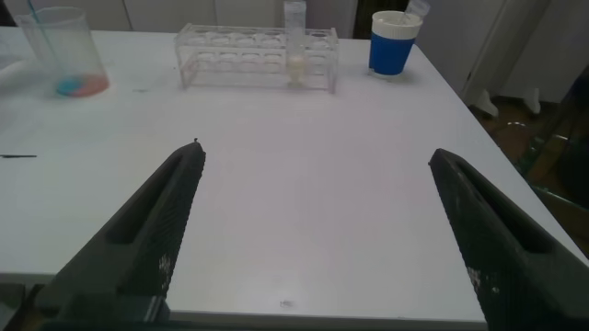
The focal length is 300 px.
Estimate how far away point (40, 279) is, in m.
0.235
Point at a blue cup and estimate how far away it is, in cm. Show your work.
Position in the image: (396, 28)
Edges: (370, 42), (412, 45)
Size in the image = sqrt((412 - 370)^2 + (45 - 42)^2) = 42 px
Actual size ≈ 6.4 cm
Distance from the camera = focal length * actual size / size in the image = 300 * 6.4 / 42 = 45.7 cm
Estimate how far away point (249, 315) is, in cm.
21.3
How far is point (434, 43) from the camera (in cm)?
144.3
